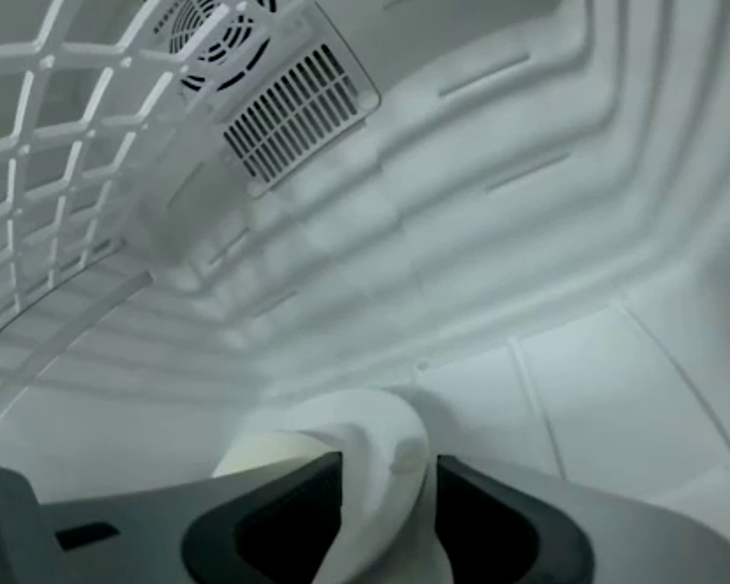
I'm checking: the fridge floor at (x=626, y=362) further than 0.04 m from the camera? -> yep
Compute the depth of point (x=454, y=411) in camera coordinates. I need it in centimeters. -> about 12.2 cm
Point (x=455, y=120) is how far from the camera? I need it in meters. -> about 0.136 m
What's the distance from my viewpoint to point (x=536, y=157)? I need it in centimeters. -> about 13.2 cm
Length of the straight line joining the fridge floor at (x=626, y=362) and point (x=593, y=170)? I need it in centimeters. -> about 11.5 cm
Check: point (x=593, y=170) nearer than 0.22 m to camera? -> yep
